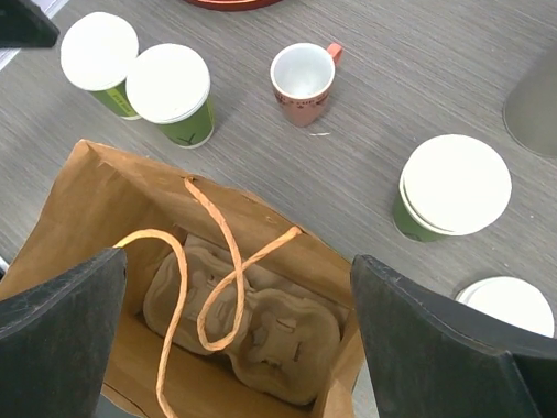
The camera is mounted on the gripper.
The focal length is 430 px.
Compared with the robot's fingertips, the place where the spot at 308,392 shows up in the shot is lower.
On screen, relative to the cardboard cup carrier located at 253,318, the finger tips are higher.
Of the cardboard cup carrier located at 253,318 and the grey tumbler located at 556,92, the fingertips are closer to the cardboard cup carrier.
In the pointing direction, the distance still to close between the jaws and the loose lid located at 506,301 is 5.0 inches.
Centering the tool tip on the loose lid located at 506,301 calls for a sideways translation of 10.5 inches right.
